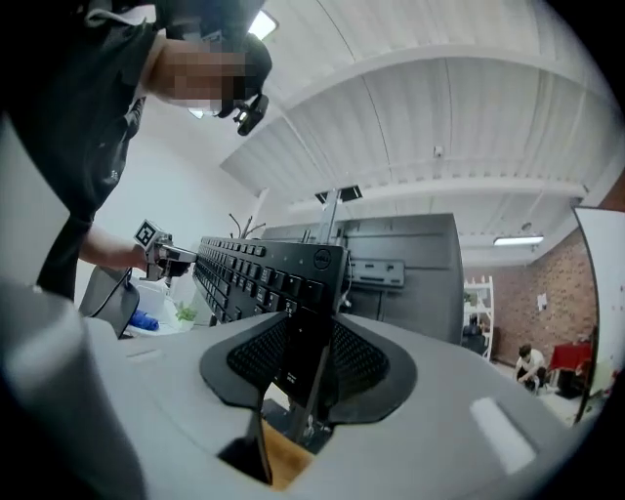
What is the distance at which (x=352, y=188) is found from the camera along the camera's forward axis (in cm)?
70.0

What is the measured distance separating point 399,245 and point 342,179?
164.0 cm

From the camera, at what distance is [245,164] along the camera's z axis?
1.923m

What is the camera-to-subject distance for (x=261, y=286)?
0.130 meters

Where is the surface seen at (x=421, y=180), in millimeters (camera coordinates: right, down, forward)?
(1344, -850, 1512)

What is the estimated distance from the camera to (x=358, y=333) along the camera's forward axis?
0.078m

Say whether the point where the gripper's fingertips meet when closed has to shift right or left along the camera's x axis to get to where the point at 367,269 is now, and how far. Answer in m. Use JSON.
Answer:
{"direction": "right", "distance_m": 0.193}

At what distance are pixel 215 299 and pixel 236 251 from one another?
0.079m

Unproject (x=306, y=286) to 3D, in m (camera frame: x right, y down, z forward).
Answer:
(-0.006, 0.030, 0.111)

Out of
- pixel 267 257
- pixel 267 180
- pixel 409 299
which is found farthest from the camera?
pixel 267 180

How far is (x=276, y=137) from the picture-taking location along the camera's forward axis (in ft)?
4.795

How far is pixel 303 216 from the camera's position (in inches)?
111.13

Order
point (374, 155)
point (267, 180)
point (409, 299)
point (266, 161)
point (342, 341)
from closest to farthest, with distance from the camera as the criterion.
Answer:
point (342, 341) → point (409, 299) → point (374, 155) → point (266, 161) → point (267, 180)

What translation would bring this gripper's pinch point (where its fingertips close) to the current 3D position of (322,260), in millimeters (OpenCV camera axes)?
(14, -44, 5)

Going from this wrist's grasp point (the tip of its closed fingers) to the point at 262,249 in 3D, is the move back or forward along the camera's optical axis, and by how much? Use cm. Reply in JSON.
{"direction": "forward", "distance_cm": 3.3}

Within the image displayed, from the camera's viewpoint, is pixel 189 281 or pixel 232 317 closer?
pixel 232 317

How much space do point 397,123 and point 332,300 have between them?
1700 millimetres

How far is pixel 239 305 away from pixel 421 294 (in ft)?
1.776

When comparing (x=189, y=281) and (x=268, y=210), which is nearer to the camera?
(x=189, y=281)

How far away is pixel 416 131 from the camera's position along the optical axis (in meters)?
1.020

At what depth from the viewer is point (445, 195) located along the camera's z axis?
4.605 ft

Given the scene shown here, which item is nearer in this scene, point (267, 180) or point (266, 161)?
point (266, 161)

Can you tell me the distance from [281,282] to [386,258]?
1.733ft

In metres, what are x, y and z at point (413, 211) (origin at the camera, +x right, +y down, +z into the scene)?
(1.562, -0.574, 2.025)

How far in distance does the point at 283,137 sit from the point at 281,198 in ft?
4.003

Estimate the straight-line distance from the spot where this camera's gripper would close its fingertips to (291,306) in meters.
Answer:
0.014

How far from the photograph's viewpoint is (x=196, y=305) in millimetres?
1099
